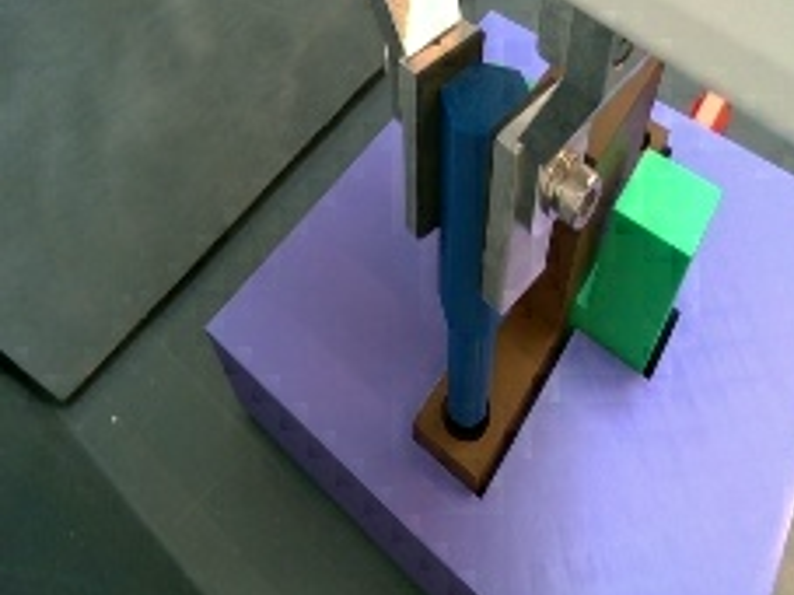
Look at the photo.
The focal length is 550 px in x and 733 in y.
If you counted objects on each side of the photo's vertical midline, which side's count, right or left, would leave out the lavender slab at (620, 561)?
Left
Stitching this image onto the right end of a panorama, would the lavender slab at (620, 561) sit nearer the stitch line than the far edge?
No
